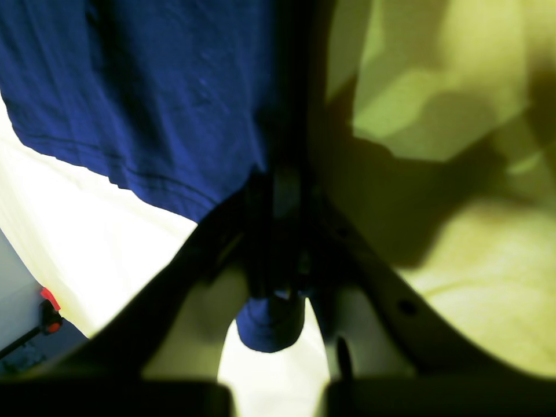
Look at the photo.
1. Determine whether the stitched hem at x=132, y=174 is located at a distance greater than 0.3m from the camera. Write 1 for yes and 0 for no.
0
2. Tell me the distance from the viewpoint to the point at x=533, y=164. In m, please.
Close to 0.081m.
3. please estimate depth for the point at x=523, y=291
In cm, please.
Approximately 9.7cm.
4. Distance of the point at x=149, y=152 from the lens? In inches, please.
It's 6.2in away.
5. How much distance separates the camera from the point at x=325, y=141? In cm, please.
It's 10.9cm away.
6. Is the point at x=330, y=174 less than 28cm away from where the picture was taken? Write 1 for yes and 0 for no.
1
